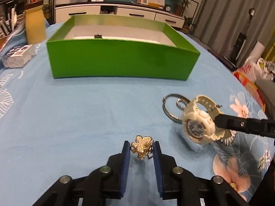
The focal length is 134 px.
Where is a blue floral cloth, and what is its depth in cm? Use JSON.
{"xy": [65, 114], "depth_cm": 16.2}
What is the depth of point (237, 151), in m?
0.18
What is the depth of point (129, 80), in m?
0.23
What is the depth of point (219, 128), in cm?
15.6
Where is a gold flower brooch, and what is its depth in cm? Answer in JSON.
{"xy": [141, 147], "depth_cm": 12.4}
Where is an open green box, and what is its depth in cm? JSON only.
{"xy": [119, 60], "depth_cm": 20.6}
